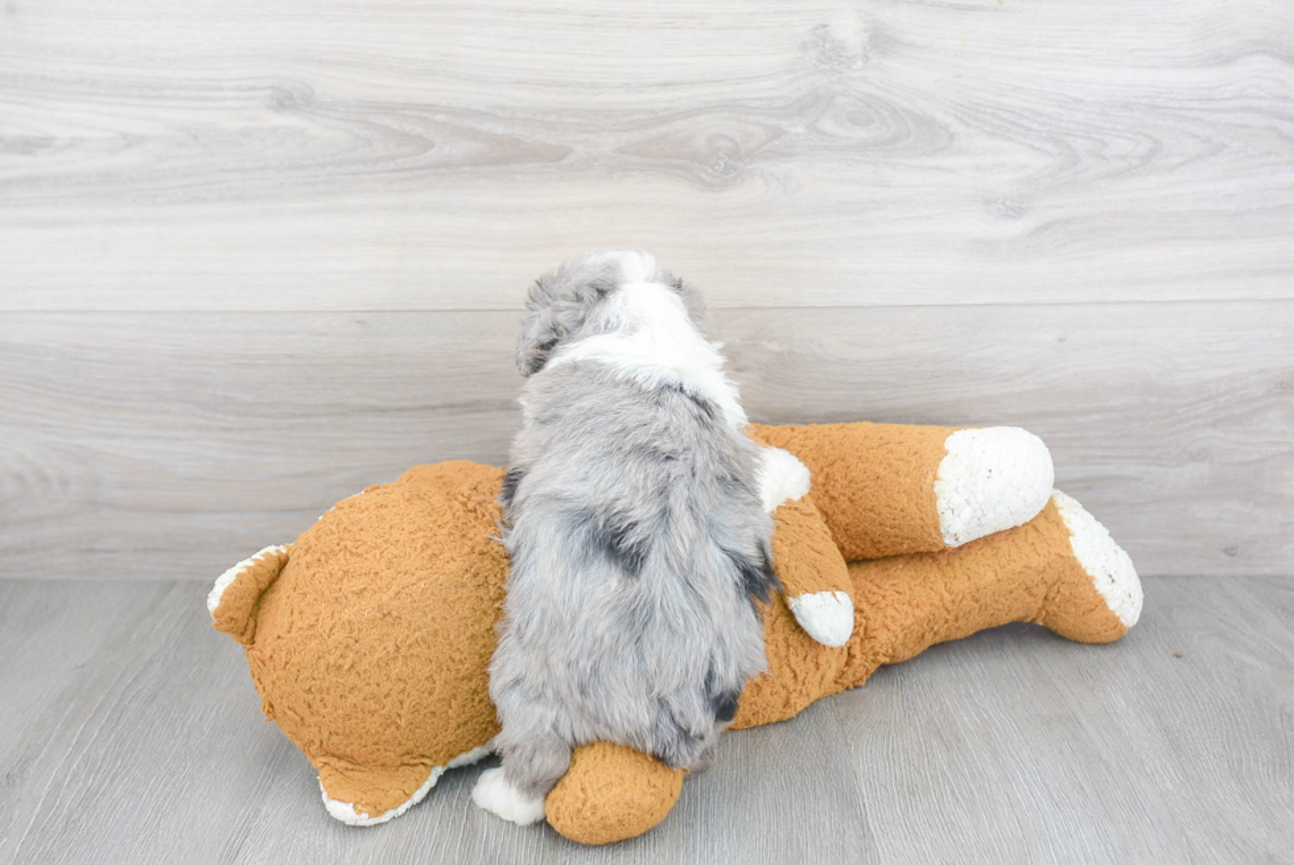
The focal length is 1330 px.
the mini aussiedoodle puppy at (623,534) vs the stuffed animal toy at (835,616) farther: The stuffed animal toy.
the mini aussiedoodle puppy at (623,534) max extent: 319 mm.
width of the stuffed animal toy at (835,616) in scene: 240 mm.
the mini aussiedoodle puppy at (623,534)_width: 146 mm.
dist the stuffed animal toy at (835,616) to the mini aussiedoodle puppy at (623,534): 180 mm.
